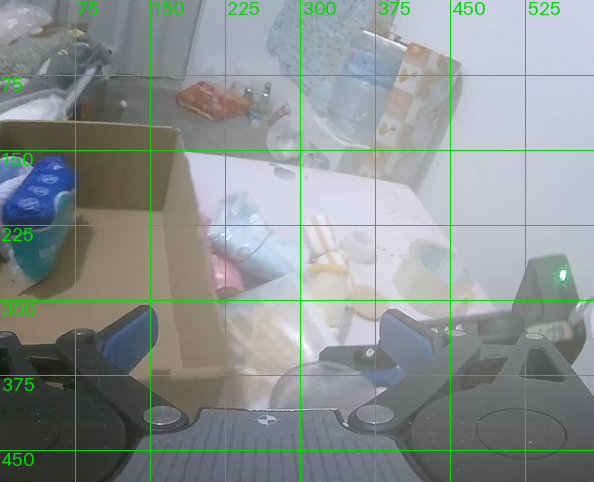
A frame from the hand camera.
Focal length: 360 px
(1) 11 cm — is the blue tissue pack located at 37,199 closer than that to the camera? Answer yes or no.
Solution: no
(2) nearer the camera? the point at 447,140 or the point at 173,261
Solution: the point at 173,261
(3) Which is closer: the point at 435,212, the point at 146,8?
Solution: the point at 435,212
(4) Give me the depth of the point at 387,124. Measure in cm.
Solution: about 109.7 cm
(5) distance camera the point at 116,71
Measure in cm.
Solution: about 228.1 cm
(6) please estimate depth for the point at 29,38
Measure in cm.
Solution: about 58.9 cm
